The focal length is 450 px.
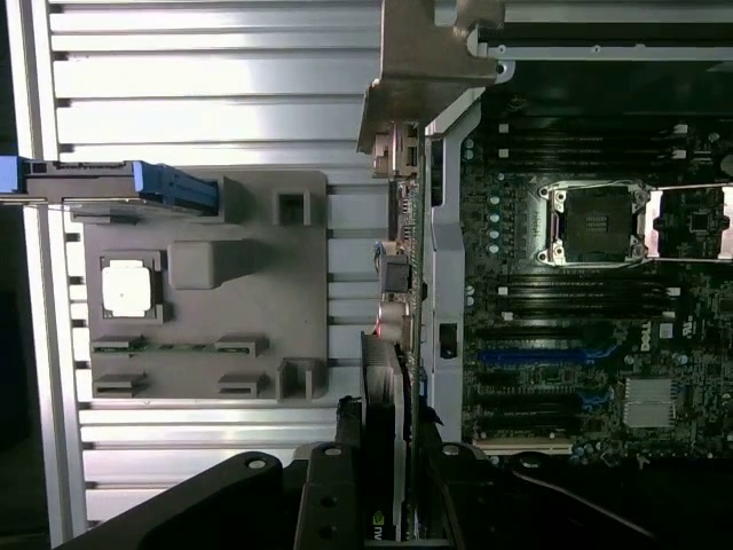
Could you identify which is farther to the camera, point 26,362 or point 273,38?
point 26,362

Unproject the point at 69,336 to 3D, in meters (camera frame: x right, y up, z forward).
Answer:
(-0.277, -0.052, 0.417)

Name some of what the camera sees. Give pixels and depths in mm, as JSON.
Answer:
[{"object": "gpu", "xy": [384, 435], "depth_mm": 125}]

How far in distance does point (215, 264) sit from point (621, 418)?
0.374 m

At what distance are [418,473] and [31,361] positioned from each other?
1533 millimetres

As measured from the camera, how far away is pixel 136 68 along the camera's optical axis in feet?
1.297

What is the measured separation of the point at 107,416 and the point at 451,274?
369 millimetres

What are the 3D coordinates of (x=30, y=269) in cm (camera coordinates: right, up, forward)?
(-30.9, 1.0, 41.1)

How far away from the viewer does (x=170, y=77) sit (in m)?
0.395

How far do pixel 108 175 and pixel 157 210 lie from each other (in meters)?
0.053

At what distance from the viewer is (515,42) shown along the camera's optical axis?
0.763 ft

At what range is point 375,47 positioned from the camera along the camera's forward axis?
391 mm

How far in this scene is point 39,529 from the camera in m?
1.327

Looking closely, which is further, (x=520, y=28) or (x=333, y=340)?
(x=333, y=340)

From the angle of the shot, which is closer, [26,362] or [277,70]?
[277,70]

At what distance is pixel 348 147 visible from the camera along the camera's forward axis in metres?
0.401

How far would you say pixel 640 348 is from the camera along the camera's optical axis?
399mm

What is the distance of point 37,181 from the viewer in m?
0.252
